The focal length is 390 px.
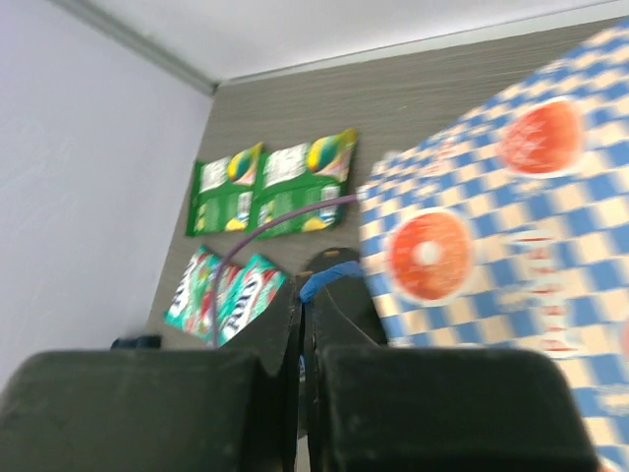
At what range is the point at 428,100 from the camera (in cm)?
43.7

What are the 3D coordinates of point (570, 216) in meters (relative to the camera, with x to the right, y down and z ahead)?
(0.106, -0.010, 0.156)

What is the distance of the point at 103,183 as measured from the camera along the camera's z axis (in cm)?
67.4

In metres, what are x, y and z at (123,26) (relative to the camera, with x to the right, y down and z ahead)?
(-0.309, -0.357, 0.636)

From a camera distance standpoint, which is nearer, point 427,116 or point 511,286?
point 511,286

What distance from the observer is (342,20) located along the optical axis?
485 mm

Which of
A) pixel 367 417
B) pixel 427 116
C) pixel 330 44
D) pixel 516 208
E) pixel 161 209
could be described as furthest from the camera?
pixel 161 209

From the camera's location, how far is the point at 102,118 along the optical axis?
2.149 ft

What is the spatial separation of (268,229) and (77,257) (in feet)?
1.24

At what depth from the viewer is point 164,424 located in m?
0.03

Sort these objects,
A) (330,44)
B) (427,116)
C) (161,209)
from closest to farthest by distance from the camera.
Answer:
(427,116) → (330,44) → (161,209)

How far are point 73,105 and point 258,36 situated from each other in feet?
1.06

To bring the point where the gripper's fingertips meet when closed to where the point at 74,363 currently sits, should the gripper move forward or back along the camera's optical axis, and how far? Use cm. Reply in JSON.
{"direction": "back", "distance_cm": 11.5}

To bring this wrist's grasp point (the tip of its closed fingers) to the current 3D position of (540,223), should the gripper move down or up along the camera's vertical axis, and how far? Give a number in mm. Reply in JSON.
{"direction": "up", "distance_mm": 25}

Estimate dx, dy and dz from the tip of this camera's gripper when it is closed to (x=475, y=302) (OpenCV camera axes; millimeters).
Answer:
(84, 13, 40)

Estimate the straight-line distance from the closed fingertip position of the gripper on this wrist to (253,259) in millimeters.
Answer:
406

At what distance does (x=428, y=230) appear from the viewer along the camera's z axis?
19.6 centimetres

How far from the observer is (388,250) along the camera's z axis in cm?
21.1

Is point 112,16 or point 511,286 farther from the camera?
point 112,16

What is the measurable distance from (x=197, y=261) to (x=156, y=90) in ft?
1.12

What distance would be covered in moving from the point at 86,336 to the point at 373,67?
0.66 meters

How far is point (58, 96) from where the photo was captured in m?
0.60

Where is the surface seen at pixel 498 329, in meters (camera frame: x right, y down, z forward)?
(0.089, 0.042, 0.181)

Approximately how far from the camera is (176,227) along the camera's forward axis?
728 mm

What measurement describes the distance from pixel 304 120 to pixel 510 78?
277mm

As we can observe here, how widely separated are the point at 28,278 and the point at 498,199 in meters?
0.70
